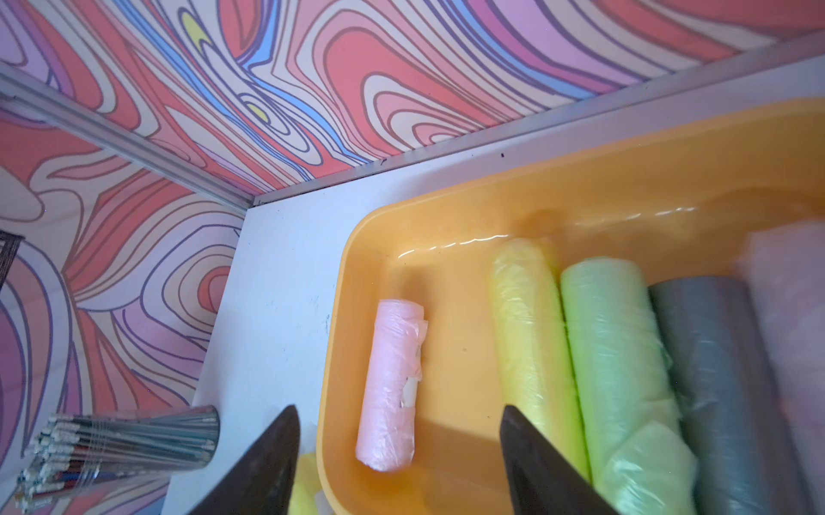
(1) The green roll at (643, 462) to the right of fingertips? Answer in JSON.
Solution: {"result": true}
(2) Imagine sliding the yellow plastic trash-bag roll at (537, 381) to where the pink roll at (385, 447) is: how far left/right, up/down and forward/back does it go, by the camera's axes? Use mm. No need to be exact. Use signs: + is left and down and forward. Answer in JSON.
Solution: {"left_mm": 106, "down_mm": 74, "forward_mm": 52}
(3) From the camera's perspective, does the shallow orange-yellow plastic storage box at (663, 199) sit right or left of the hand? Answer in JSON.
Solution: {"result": "right"}
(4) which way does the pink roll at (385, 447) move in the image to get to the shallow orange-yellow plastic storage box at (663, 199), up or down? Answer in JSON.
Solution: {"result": "up"}
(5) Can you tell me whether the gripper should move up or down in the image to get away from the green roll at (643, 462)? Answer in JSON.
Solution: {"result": "up"}
